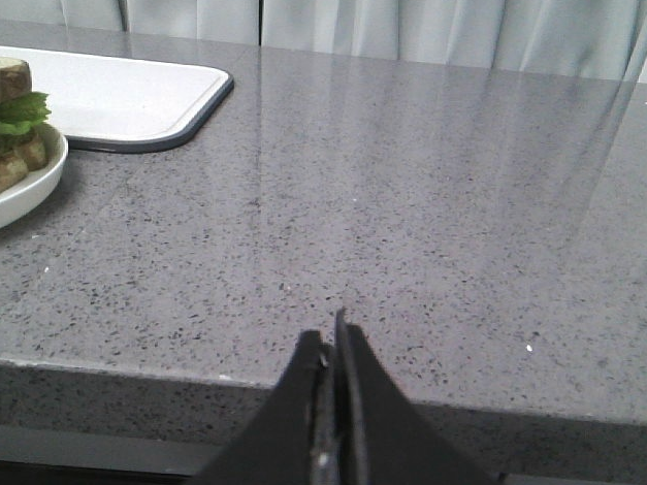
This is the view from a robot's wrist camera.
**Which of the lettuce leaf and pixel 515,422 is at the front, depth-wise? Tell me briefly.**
Closer: pixel 515,422

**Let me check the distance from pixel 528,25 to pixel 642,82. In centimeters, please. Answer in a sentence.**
The distance is about 19.3 cm.

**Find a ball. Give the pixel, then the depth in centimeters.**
I can't tell, because I don't see any ball.

